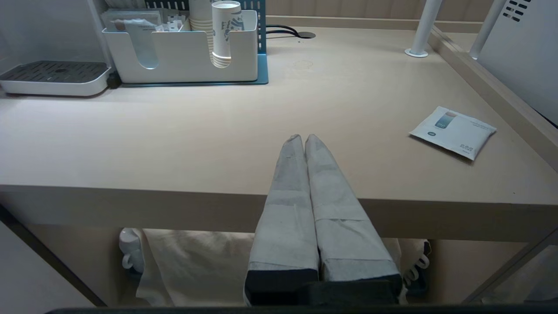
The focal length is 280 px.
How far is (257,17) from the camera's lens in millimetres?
605

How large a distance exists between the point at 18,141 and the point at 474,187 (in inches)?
26.68

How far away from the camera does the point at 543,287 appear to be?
703mm

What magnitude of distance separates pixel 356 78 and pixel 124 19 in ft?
1.533

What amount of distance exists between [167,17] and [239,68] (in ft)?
0.552

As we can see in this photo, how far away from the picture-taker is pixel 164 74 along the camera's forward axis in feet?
1.854

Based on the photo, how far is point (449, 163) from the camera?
0.417 meters

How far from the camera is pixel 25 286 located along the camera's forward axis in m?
0.554

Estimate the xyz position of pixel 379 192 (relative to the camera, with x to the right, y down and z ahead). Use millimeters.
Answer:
(131, 41, 370)

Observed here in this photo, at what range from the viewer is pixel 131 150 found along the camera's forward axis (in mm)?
427

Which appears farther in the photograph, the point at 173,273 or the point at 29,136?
the point at 173,273

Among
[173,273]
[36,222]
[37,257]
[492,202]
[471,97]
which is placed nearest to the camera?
[492,202]

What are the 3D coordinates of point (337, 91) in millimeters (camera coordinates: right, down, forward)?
(119, -141, 572)

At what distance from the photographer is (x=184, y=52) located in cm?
53.9

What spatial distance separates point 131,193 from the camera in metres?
0.376

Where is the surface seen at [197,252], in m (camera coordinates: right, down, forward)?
(-0.201, 0.226, 0.703)

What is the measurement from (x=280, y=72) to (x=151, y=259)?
552 mm

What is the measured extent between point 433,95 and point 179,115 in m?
0.490

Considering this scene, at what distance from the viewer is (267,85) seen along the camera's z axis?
0.587m

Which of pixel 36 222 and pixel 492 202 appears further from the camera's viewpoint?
pixel 36 222

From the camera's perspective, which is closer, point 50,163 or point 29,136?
point 50,163

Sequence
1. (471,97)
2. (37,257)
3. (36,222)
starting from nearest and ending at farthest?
(36,222)
(37,257)
(471,97)

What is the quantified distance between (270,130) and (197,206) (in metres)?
0.170
